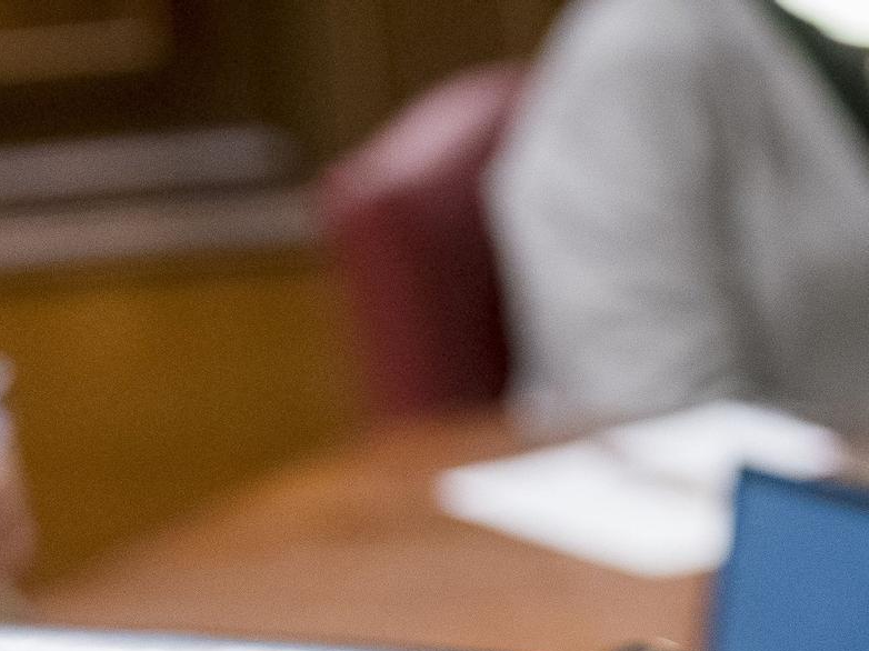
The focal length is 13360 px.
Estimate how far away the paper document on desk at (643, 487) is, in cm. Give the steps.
Opposite edges: (475, 523), (830, 431)
Actual size ≈ 20.3 cm
Size in pixels = sqrt((830 - 475)^2 + (523 - 431)^2) = 367 px
Distance from the camera = focal length * actual size / size in pixels = 13360 * 20.3 / 367 = 739.0 cm
